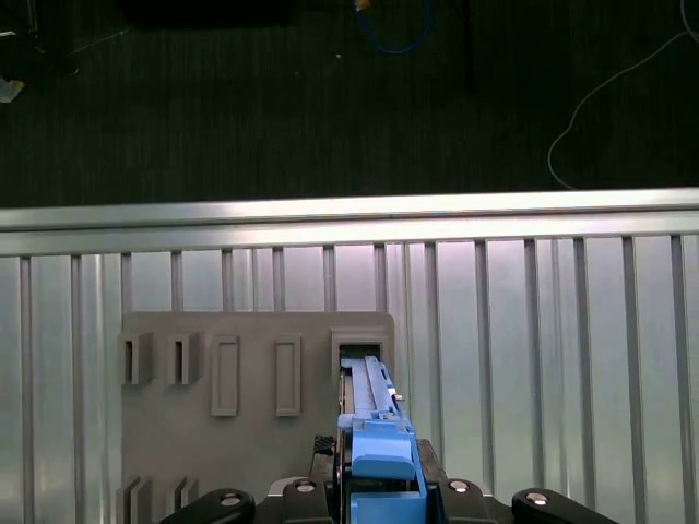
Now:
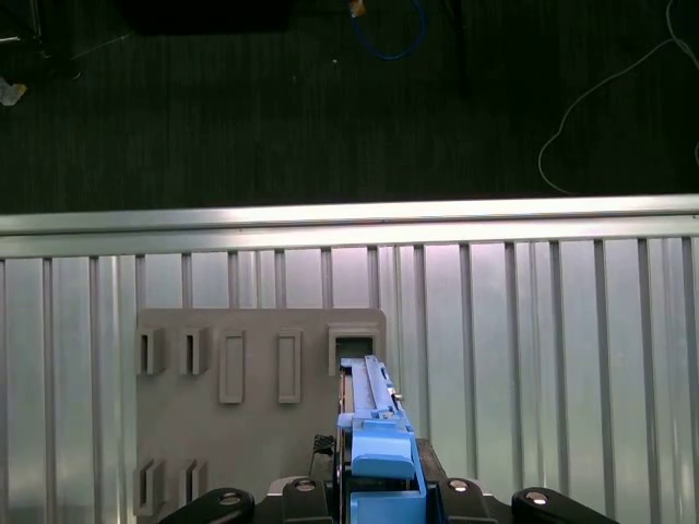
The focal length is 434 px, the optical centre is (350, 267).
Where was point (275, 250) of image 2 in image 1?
[273, 248]
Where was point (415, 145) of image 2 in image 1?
[421, 142]
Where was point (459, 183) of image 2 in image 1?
[466, 181]
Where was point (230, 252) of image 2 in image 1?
[224, 250]
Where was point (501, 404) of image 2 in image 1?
[521, 416]
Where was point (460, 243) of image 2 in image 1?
[475, 241]
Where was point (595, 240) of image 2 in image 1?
[624, 237]
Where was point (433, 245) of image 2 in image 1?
[445, 242]
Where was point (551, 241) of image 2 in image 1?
[574, 238]
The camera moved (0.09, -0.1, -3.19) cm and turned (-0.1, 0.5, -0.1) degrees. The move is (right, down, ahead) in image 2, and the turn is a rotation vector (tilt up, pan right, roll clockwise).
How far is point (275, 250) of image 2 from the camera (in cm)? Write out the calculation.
Same point in image 1: (273, 248)
Lens distortion: small
Without the rotation = (273, 248) rotated by (0.1, -0.5, 0.1) degrees = (269, 247)
Disparity in x = 269 - 275 = -6 px, too small to triangulate
Estimated depth ≈ 36.9 cm
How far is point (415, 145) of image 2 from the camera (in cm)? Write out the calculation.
Same point in image 1: (421, 142)
Lens distortion: small
Without the rotation = (421, 142) rotated by (0.1, -0.5, 0.1) degrees = (417, 141)
Disparity in y = 141 - 145 = -4 px, too small to triangulate
Estimated depth ≈ 119.9 cm
